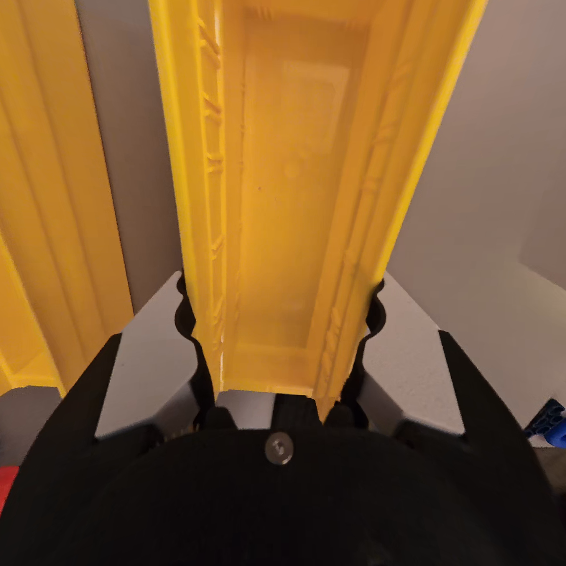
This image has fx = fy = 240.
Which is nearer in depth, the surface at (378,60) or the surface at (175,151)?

surface at (175,151)

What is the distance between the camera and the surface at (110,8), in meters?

0.144

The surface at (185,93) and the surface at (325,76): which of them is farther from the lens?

surface at (325,76)

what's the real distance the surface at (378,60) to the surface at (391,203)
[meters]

0.089

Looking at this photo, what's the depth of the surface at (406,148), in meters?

0.099

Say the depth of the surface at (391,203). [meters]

0.107

